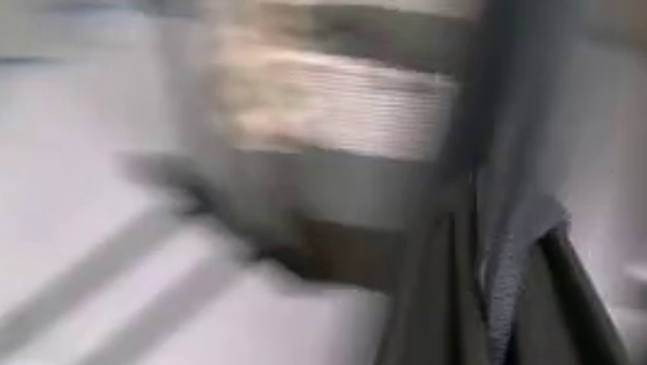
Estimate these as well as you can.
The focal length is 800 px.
How far is the surface at (341, 346) to the surface at (23, 13)? Round it.
Answer: 3 feet.
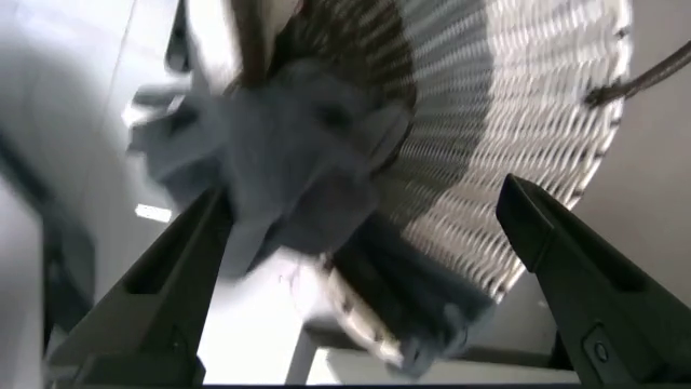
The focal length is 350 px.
How far is the surface at (593, 203) to the surface at (468, 192)?
[a] 4 feet
[b] 2 feet
Answer: b
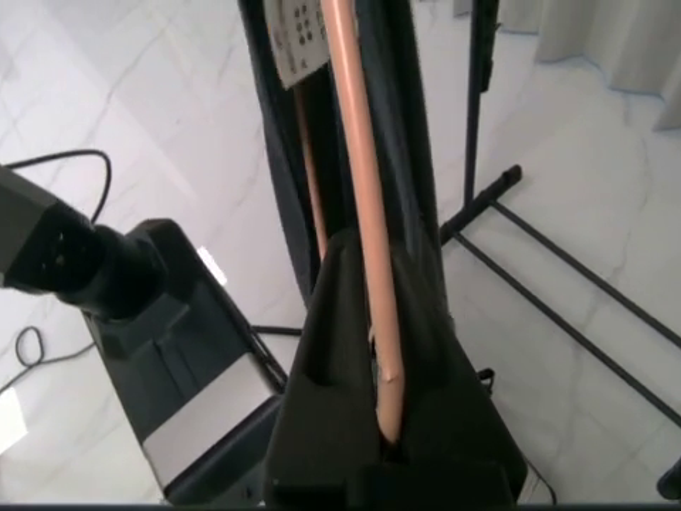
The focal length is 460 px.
How far is the surface at (236, 36) to the surface at (661, 273)?
[a] 10 feet
[b] 6 feet
[c] 3 feet
Answer: b
